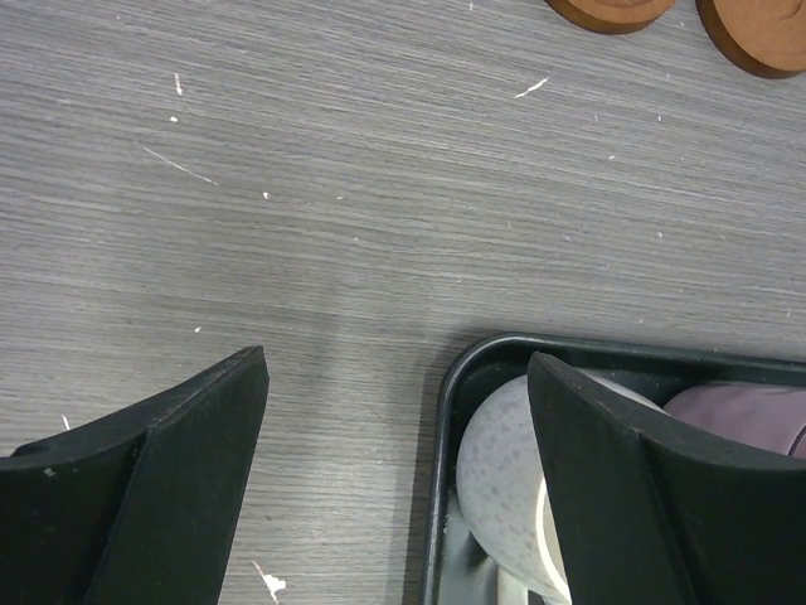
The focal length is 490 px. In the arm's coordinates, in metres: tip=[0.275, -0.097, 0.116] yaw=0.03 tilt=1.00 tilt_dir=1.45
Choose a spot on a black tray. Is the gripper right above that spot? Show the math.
Black tray: pixel (443, 417)
Going straight down, the gripper lands at: (351, 356)
Offset right in the picture ≈ 0.041 m
Offset up in the picture ≈ -0.027 m
Picture right, in the arm's axes = (cos(yaw), sin(yaw)) = (cos(0.03), sin(0.03)) = (1.000, 0.030)
Picture up, in the arm's axes = (-sin(yaw), cos(yaw)) = (-0.030, 1.000)
Move = offset right · picture right + offset up · picture up = 0.041 · (1.000, 0.030) + (-0.027) · (-0.030, 1.000) = (0.042, -0.026) m
Goal = tip + move = (0.275, -0.097) + (0.042, -0.026) = (0.317, -0.123) m
Distance to move = √(0.042² + (-0.026)²) = 0.049 m
Lined up (within 0.02 m)? 0.049 ≥ 0.02, so no
